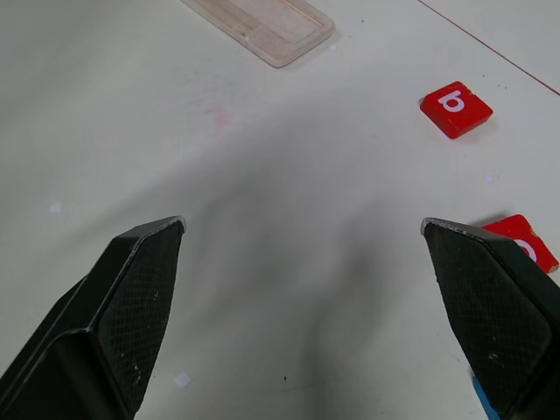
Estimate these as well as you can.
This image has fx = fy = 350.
(1) Are the camera and pixel (393,401) separated by more than 6.1cm? (Y/N)
Solution: Y
(2) Report the depth value at pixel (197,150). Measure in centimetres.
Solution: Around 18.5cm
(3) If I drew a straight line from pixel (393,401) to pixel (480,287), how long would it be? Measure in centimetres.
Solution: Around 8.4cm
